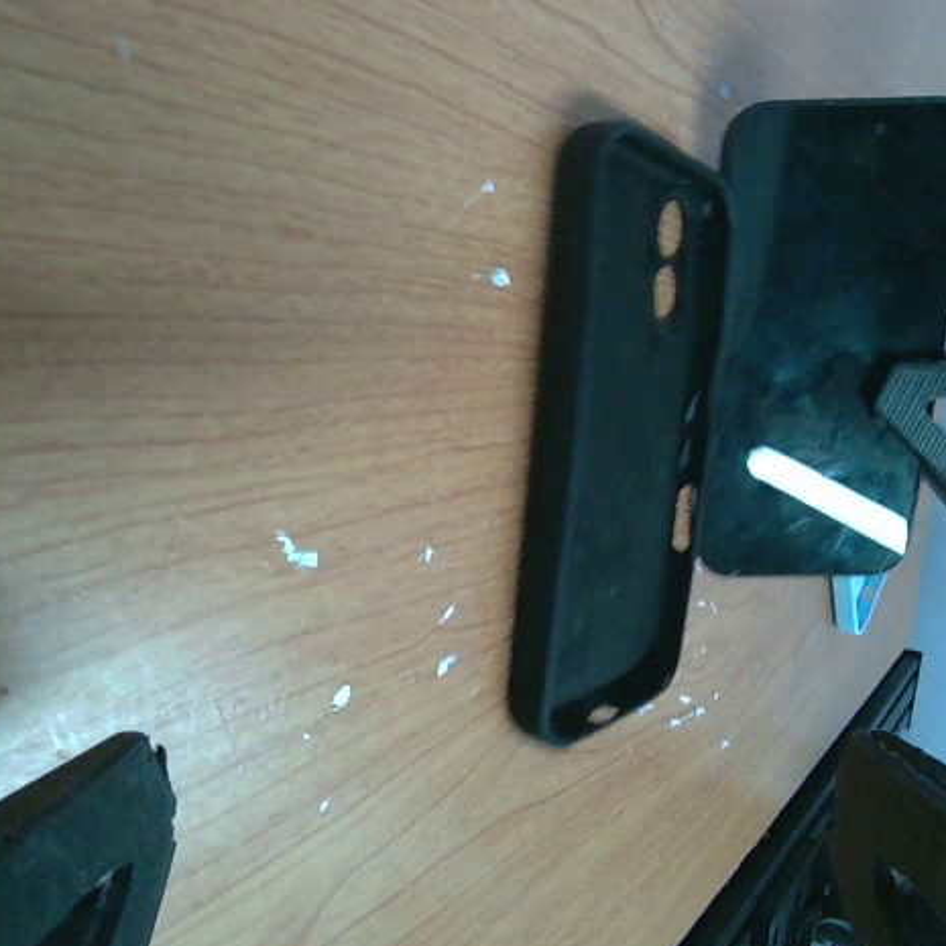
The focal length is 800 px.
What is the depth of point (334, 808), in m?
0.153
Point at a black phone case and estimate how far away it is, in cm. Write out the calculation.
Position in the image: (625, 371)
Endpoints: (593, 731), (648, 133)
Span in the image = √((648 − 593)² + (731 − 133)²) = 601 px
True span ≈ 15.5 cm
Distance = focal length × true span / span in the image = 800 × 15.5 / 601 = 20.6 cm
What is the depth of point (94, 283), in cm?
10.3
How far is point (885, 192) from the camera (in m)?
0.219
